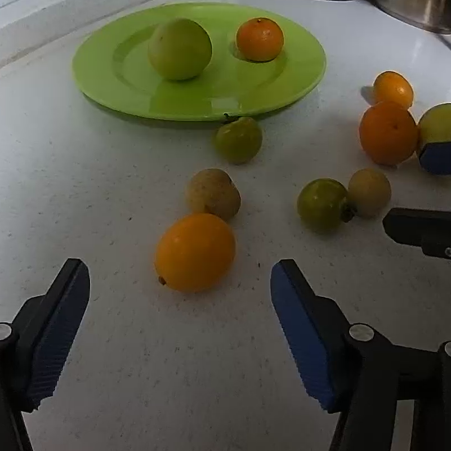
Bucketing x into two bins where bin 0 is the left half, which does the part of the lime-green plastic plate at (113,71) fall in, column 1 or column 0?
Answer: column 0
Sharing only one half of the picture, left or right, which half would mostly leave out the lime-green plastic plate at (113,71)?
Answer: right
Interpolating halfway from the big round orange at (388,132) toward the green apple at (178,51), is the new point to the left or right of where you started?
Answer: left
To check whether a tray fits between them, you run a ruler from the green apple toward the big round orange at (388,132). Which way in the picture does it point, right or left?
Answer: right
